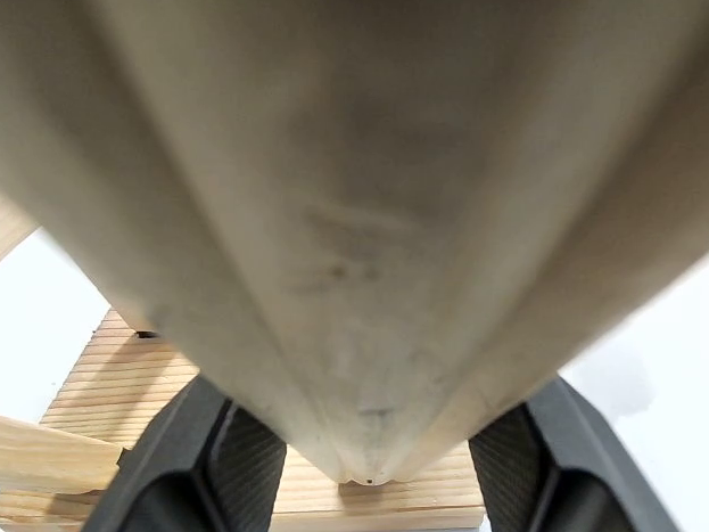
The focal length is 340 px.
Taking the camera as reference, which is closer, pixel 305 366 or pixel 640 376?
pixel 305 366

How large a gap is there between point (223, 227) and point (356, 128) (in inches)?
0.68

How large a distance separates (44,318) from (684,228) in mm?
345

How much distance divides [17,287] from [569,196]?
38.2 cm

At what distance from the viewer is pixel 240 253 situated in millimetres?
39

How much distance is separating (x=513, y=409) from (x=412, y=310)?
0.031 m

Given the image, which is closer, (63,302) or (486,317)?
(486,317)

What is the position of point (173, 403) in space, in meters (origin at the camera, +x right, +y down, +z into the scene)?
(-0.033, 0.025, 0.063)

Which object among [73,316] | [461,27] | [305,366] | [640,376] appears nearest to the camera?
[461,27]

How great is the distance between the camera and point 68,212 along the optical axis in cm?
3.9

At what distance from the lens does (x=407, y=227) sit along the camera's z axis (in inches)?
1.46

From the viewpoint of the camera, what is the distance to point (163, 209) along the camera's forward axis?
3.8 cm

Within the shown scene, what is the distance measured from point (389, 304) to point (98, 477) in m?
0.176

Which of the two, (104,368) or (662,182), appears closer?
(662,182)

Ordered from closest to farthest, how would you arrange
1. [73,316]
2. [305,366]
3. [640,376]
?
[305,366] < [640,376] < [73,316]

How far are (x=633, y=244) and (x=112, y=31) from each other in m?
0.057

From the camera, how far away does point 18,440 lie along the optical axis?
120 millimetres

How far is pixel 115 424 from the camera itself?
19.3 centimetres

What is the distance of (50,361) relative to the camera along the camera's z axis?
0.755 feet

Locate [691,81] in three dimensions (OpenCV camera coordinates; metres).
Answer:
(0.033, -0.018, 0.033)

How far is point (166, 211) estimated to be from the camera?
3.8 cm

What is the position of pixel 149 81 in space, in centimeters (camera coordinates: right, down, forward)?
(-1.9, -1.7, 3.5)

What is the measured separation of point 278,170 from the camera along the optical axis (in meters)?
0.036
